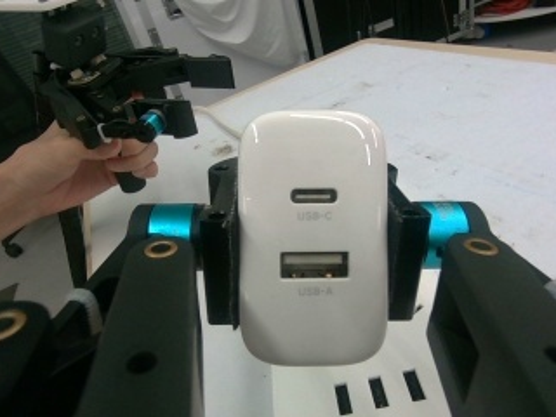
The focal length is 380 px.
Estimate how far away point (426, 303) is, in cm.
17.2
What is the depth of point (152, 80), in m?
0.30
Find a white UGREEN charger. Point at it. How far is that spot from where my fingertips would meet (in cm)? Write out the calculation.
Where the fingertips would meet: pixel (298, 230), depth ≈ 11.2 cm
White UGREEN charger: pixel (311, 153), depth ≈ 8.9 cm
Forward = object depth − fingertip depth = 8.9 − 11.2 = -2.3 cm
Right of the fingertips ≈ 0.1 cm
Down from the fingertips ≈ -1.9 cm
Total distance = √(forward² + right² + down²) = √((-2.3)² + 0.1² + (-1.9)²) = 3.0 cm
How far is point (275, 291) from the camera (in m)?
0.09
